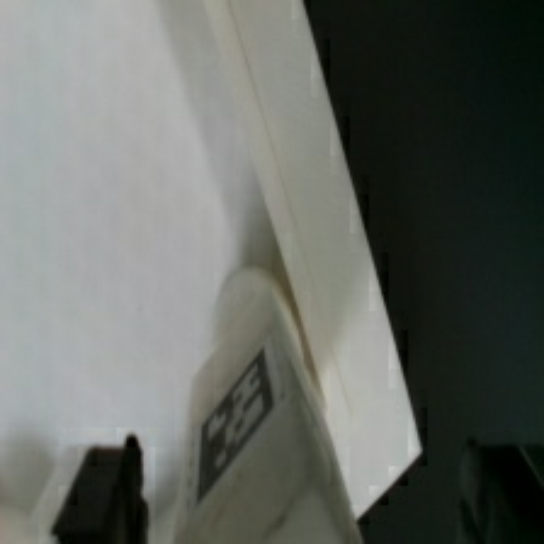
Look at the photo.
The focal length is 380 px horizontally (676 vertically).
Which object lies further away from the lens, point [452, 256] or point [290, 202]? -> point [452, 256]
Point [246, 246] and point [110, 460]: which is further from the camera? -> point [246, 246]
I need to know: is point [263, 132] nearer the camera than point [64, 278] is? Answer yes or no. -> yes
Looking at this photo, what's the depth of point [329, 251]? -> 12.6 centimetres
